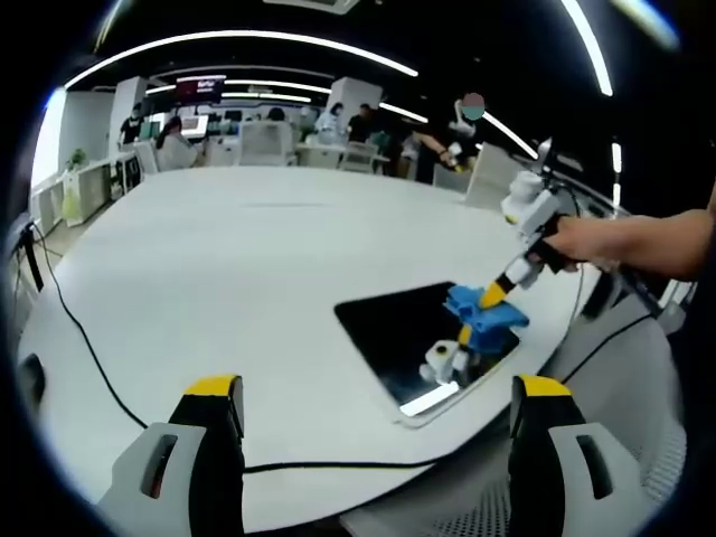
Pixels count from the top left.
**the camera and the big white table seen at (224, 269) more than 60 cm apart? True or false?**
false

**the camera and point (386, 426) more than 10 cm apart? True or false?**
true

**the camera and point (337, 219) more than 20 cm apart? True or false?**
true

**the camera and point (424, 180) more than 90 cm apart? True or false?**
true

